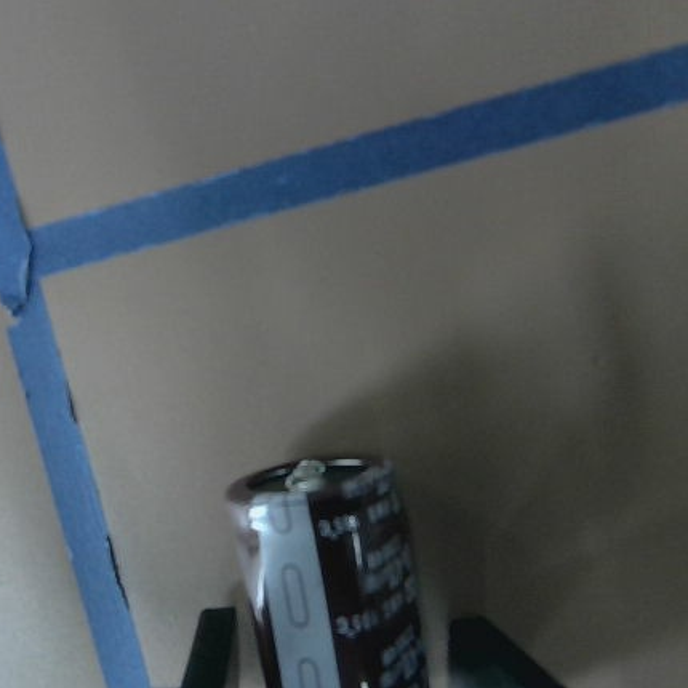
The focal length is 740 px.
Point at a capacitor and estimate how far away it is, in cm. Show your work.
Location: (325, 554)
Opposite edges: (256, 632), (416, 599)
Apparent size = √((416 − 256)² + (632 − 599)²) = 163 px
Actual size ≈ 2.8 cm
Distance from the camera = focal length × actual size ÷ apparent size = 740 × 2.8 ÷ 163 = 12.7 cm
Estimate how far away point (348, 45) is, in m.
0.14
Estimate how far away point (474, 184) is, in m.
0.14
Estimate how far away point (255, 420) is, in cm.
14.8
